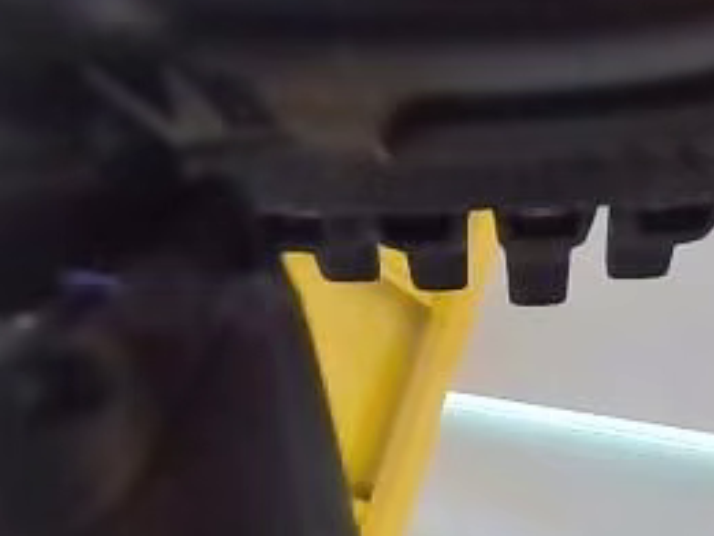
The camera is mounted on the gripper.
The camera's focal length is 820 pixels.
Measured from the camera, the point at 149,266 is 5.9 cm away.
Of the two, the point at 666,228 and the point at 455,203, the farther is the point at 666,228.
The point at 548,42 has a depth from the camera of 5.7 cm.
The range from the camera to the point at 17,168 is 6.0 cm.
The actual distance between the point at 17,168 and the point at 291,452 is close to 2.9 cm.
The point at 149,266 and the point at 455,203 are 3.0 cm apart.
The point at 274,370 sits 6.4 cm from the camera.
